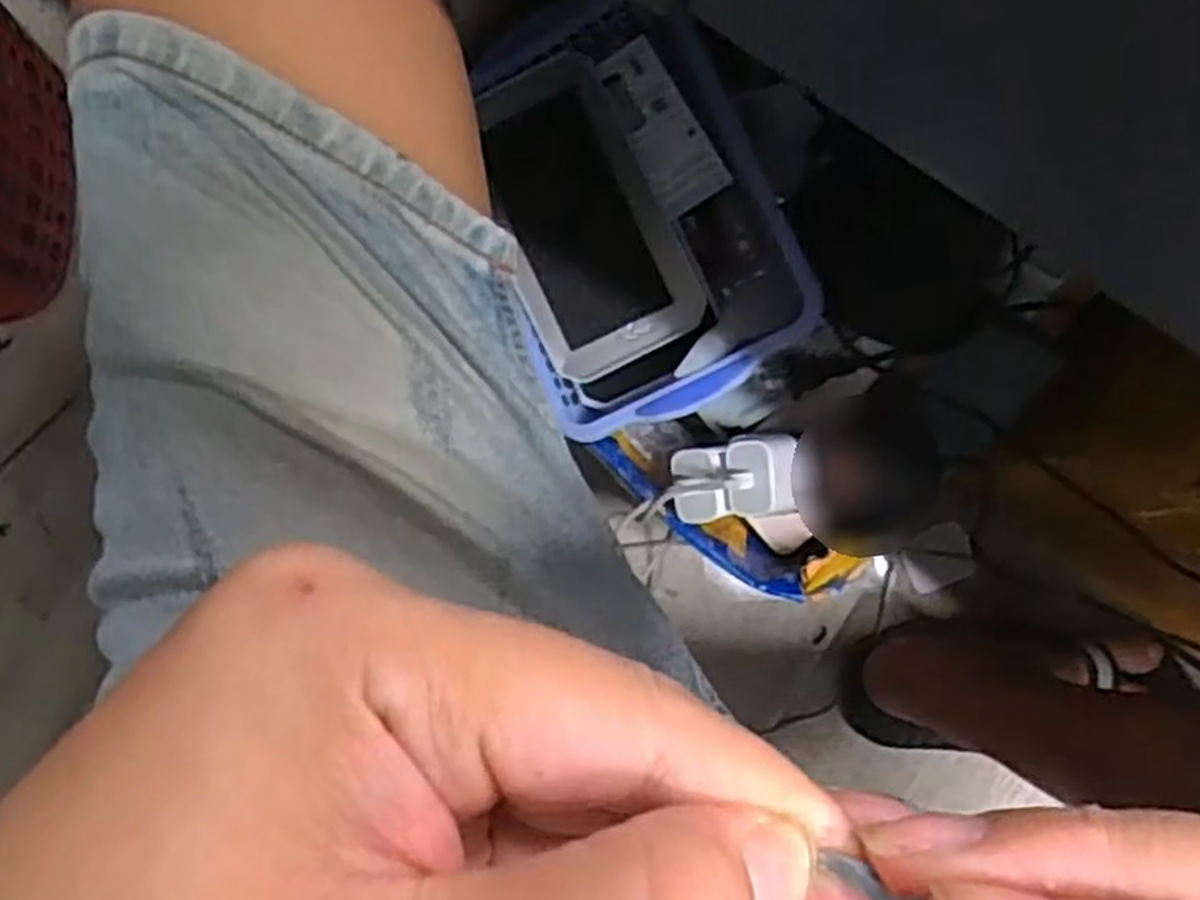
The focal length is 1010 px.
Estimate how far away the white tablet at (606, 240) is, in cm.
58.2
